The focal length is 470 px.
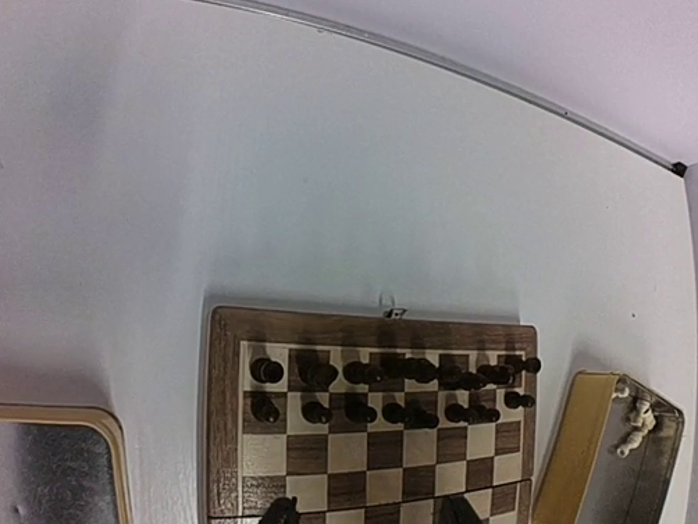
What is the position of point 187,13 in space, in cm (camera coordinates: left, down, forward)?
(14.1, -21.4, 35.6)

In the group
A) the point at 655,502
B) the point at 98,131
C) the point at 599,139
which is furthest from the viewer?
the point at 599,139

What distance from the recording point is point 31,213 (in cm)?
28.5

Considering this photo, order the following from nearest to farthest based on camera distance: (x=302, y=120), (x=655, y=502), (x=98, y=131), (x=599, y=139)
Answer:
(x=98, y=131) < (x=302, y=120) < (x=655, y=502) < (x=599, y=139)

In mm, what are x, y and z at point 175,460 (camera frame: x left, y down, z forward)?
(122, 138, 297)

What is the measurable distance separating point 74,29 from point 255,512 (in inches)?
15.60

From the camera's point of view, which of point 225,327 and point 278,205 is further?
point 278,205

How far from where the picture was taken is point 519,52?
0.45 m

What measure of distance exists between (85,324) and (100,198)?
90 millimetres

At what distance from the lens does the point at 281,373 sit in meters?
0.30

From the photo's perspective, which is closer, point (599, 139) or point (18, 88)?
point (18, 88)

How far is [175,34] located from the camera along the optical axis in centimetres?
34.9

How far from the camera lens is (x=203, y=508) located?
0.927 ft

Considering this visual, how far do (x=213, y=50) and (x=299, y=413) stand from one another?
0.29 metres

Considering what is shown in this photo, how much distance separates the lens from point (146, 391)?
0.30 metres

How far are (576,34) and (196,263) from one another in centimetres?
41.6

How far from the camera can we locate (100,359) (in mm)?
290

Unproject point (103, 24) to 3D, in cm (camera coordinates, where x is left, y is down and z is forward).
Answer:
(20.5, -19.7, 32.5)

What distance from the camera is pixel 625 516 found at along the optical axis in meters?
0.46

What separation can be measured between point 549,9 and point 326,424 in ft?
1.35

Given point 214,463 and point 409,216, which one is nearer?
point 214,463

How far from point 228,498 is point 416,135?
0.34 metres

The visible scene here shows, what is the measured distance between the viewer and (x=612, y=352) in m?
0.49
